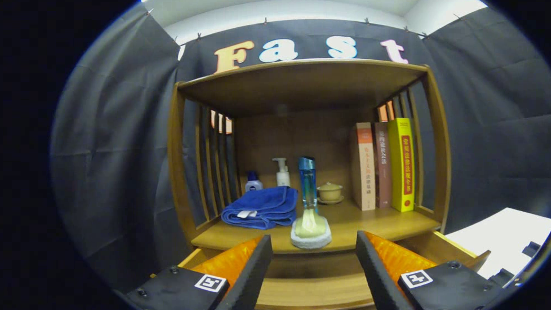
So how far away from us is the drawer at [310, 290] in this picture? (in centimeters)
around 25.8 cm

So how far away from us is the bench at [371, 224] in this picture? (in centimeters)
around 33.5 cm

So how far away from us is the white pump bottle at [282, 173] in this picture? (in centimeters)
around 62.1 cm

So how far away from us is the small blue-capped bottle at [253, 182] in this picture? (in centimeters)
around 63.0 cm

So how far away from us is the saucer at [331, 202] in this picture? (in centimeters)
around 54.0 cm

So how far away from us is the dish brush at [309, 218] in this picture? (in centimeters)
around 31.1 cm

